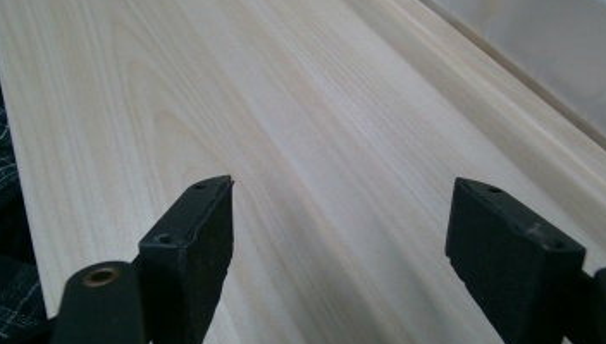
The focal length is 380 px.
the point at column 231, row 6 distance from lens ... 211 mm
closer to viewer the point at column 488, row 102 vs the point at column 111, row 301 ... the point at column 111, row 301
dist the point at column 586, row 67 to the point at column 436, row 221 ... 72 mm
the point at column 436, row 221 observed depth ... 134 mm
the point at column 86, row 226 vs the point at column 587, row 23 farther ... the point at column 86, row 226
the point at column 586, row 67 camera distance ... 125 mm
